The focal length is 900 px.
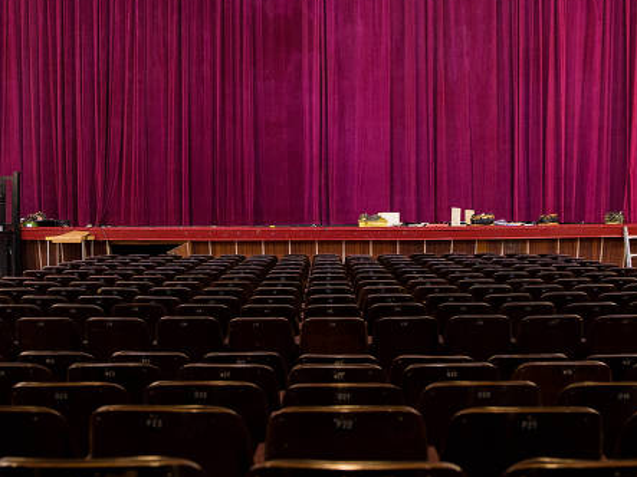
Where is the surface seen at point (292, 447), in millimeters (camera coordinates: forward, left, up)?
(3100, 89, -723)

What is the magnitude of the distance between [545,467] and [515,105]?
785 inches

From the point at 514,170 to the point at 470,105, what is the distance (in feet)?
6.13

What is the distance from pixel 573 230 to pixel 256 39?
8839mm

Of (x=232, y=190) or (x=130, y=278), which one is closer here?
(x=130, y=278)

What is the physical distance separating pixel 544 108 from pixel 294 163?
610cm

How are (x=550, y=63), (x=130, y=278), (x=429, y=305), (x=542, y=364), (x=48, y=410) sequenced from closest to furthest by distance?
(x=48, y=410) < (x=542, y=364) < (x=429, y=305) < (x=130, y=278) < (x=550, y=63)

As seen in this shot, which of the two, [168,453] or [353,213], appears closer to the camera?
[168,453]

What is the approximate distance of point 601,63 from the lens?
21.2m

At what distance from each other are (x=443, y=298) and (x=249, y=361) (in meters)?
2.88

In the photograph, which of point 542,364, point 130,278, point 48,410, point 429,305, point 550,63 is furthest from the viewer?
point 550,63

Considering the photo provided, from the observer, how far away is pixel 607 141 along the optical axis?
2109 centimetres

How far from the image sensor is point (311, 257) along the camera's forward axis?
18410mm

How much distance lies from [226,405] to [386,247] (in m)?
15.3

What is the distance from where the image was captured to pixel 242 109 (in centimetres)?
2166

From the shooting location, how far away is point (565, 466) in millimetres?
2198

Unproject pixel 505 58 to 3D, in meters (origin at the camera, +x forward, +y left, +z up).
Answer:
(21.40, -4.47, 4.31)

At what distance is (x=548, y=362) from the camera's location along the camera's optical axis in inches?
168

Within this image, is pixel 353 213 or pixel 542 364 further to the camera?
pixel 353 213

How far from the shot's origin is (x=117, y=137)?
21.5 metres

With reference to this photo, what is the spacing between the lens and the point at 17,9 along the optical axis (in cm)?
2153

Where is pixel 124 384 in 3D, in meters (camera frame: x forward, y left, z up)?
(4.25, 0.92, -0.69)

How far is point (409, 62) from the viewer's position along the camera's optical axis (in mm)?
21487
